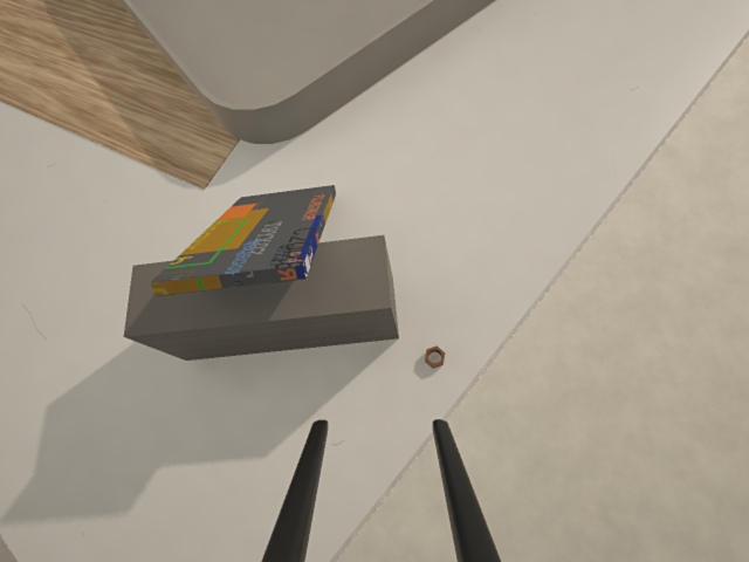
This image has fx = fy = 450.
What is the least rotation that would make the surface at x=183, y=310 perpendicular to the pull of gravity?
0 deg
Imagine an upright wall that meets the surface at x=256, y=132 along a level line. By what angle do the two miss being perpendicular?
90 deg
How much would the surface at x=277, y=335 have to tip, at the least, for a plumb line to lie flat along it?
0 deg
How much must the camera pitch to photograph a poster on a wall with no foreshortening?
68 deg
